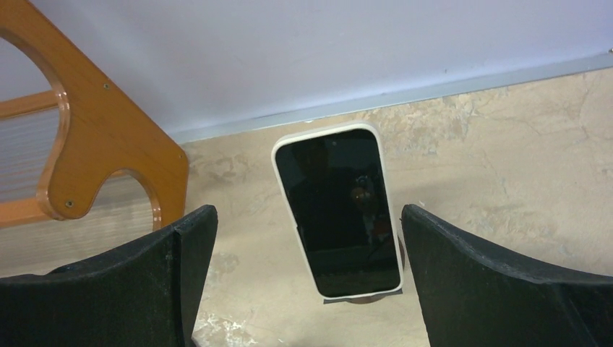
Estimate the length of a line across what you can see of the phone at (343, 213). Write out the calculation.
True size ≈ 7.2 cm
Edges: (294, 223), (390, 204)
Size in pixels = sqrt((390 - 294)^2 + (223 - 204)^2) = 98 px
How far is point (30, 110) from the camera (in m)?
0.315
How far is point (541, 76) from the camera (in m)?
0.404
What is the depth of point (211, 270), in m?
0.361
